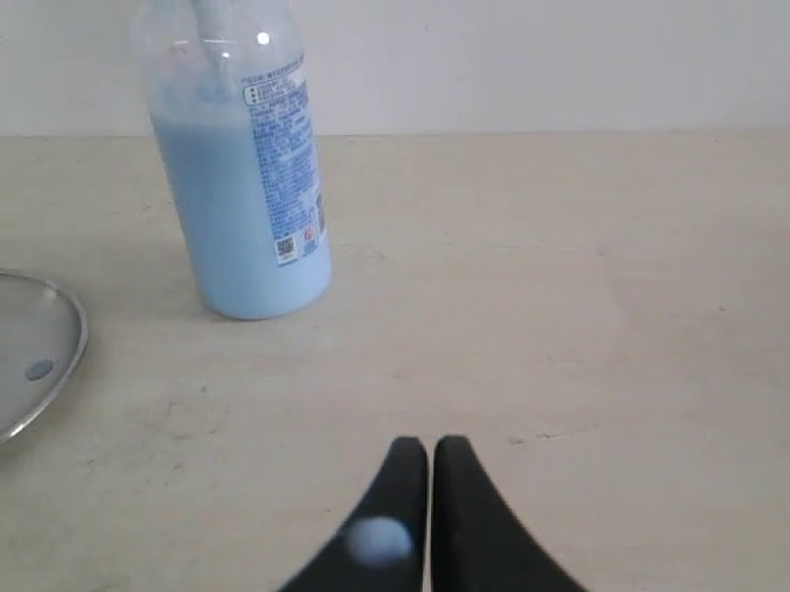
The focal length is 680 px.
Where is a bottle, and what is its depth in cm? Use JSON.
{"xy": [256, 178], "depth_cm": 36.6}
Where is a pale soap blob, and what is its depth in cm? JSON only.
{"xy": [380, 540], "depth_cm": 8.2}
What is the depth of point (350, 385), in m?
0.375
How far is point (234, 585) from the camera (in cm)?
28.2
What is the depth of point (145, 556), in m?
0.295
